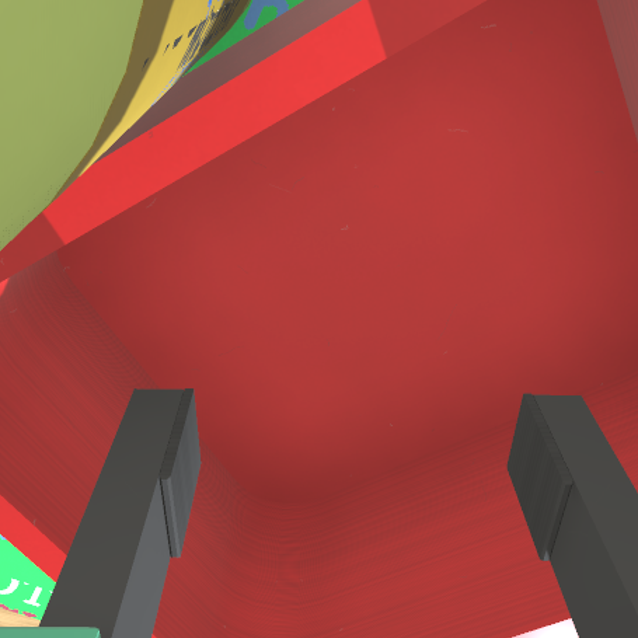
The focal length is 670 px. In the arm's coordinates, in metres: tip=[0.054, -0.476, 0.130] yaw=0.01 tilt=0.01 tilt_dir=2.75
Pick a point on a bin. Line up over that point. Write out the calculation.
Bin: at (369, 323)
Going straight down, the gripper lands at: (347, 291)
Offset right in the image ≈ 0.007 m
Offset up in the image ≈ -0.010 m
Image right, in the arm's axes = (cos(yaw), sin(yaw)) = (cos(0.01), sin(0.01)) = (1.000, 0.010)
Image up, in the arm's axes = (-sin(yaw), cos(yaw)) = (-0.010, 1.000)
Move = offset right × image right + offset up × image up = 0.007 × (1.000, 0.010) + (-0.010) × (-0.010, 1.000) = (0.007, -0.010) m
Goal = tip + move = (0.054, -0.476) + (0.007, -0.010) = (0.061, -0.486) m
Distance to move = √(0.007² + (-0.010)²) = 0.012 m
Lined up to begin with (within 0.02 m)? 0.012 < 0.02, so yes
